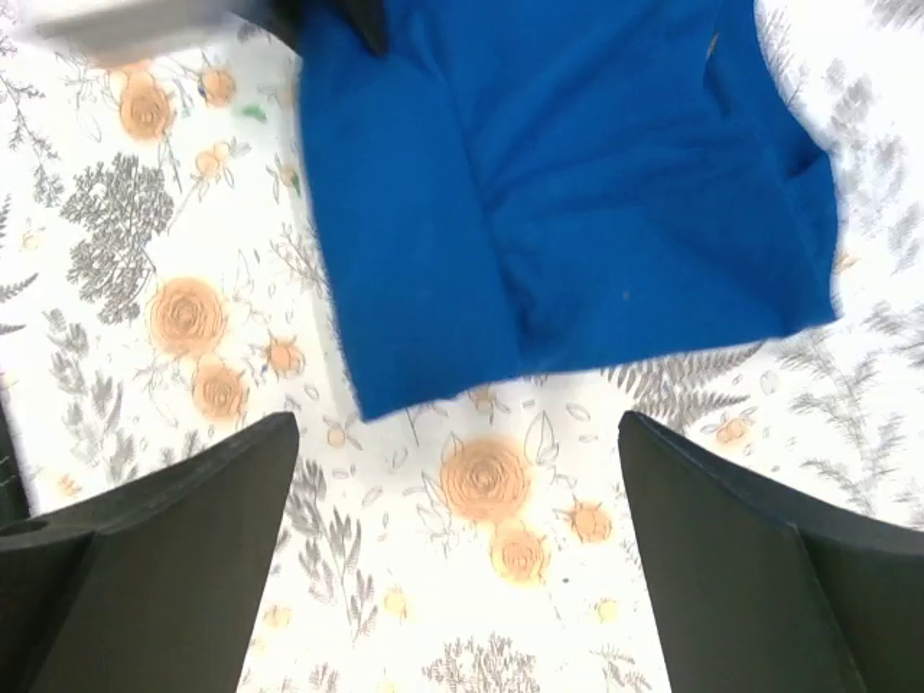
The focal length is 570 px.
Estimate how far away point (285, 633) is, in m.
0.291
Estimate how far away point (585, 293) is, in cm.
25.6
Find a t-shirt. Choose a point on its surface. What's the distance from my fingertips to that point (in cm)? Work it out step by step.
Where the fingertips would meet: pixel (457, 426), depth ≈ 14.9 cm
T-shirt: pixel (576, 188), depth ≈ 26.0 cm
Ahead = object depth − fingertip depth = 26.0 − 14.9 = 11.1 cm
Right of the fingertips ≈ 5.4 cm
Down from the fingertips ≈ -9.5 cm
Distance = √(ahead² + right² + down²) = √(11.1² + 5.4² + (-9.5)²) = 15.6 cm
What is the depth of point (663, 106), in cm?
26.1
